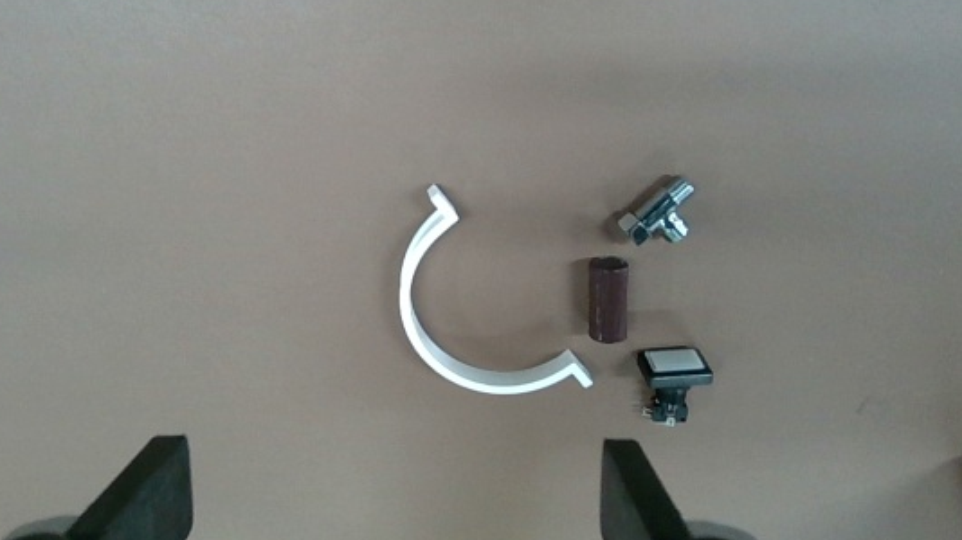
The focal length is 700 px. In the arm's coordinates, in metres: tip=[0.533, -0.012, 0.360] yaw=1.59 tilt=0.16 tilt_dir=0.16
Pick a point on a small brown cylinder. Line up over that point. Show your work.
Small brown cylinder: pixel (608, 270)
Going straight down, the gripper lands at: (414, 179)
Gap right in the image ~ 0.142 m
Gap up in the image ~ -0.067 m
Image right, in the arm's axes = (cos(yaw), sin(yaw)) = (cos(1.59), sin(1.59)) = (-0.019, 1.000)
Image up, in the arm's axes = (-sin(yaw), cos(yaw)) = (-1.000, -0.019)
Move = gap right * image right + gap up * image up = 0.142 * (-0.019, 1.000) + (-0.067) * (-1.000, -0.019) = (0.064, 0.143) m
Target = tip + move = (0.533, -0.012) + (0.064, 0.143) = (0.597, 0.131) m
Length of the move = sqrt(0.064**2 + 0.143**2) = 0.157 m
Already lined up (within 0.02 m)? 0.157 >= 0.02, so no
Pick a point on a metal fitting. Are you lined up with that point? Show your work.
Metal fitting: pixel (656, 216)
Going straight down, the gripper lands at: (414, 179)
Gap right in the image ~ 0.177 m
Gap up in the image ~ -0.028 m
Image right, in the arm's axes = (cos(yaw), sin(yaw)) = (cos(1.59), sin(1.59)) = (-0.019, 1.000)
Image up, in the arm's axes = (-sin(yaw), cos(yaw)) = (-1.000, -0.019)
Move = gap right * image right + gap up * image up = 0.177 * (-0.019, 1.000) + (-0.028) * (-1.000, -0.019) = (0.025, 0.178) m
Target = tip + move = (0.533, -0.012) + (0.025, 0.178) = (0.558, 0.166) m
Length of the move = sqrt(0.025**2 + 0.178**2) = 0.180 m
Lined up (within 0.02 m)? 0.180 >= 0.02, so no
